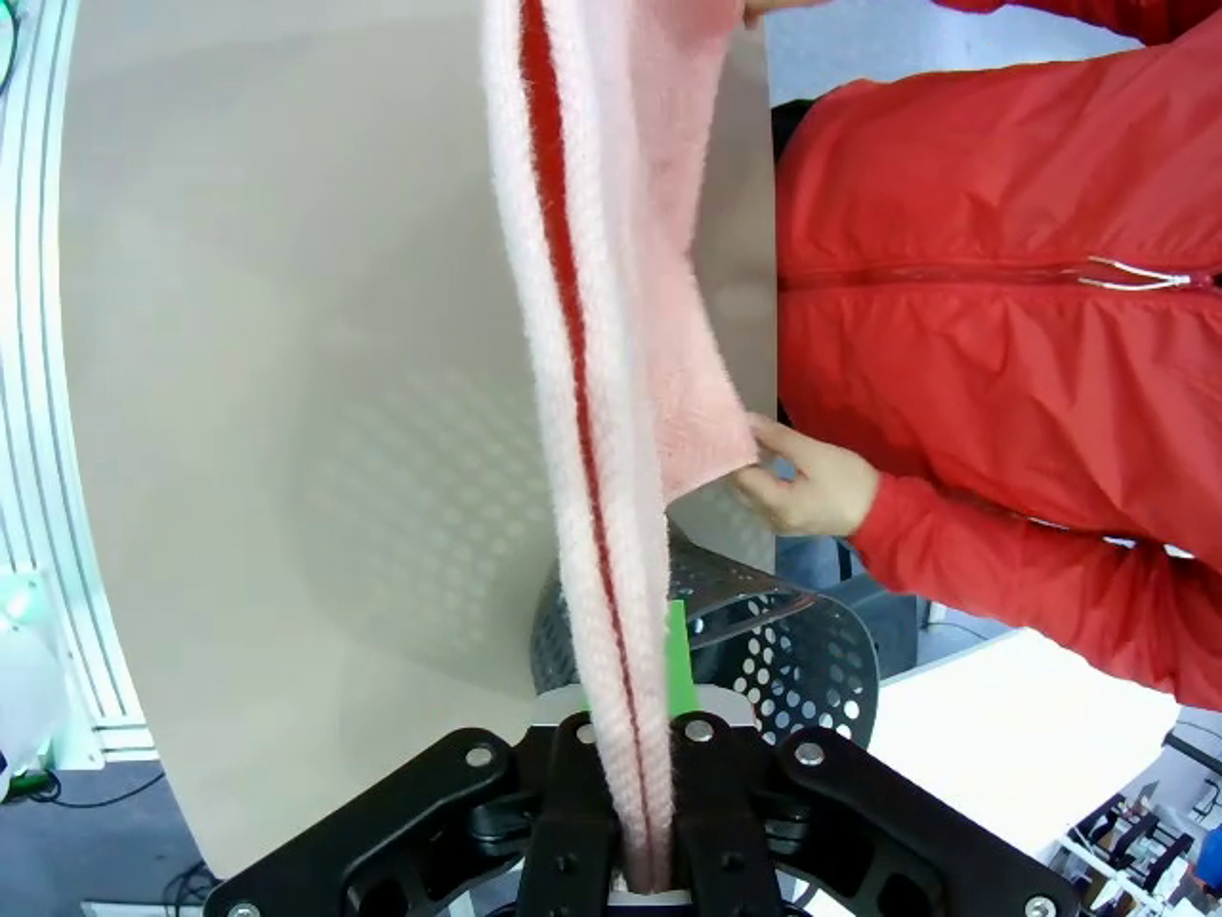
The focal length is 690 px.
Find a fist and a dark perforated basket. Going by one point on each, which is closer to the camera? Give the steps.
Fist: at (829, 495), depth ≈ 48.8 cm
Dark perforated basket: at (783, 644), depth ≈ 56.9 cm
Comparison: 48.8 < 56.9
Closer to the camera: fist
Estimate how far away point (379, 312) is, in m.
0.484
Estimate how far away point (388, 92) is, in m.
0.447
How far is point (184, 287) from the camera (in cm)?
42.8
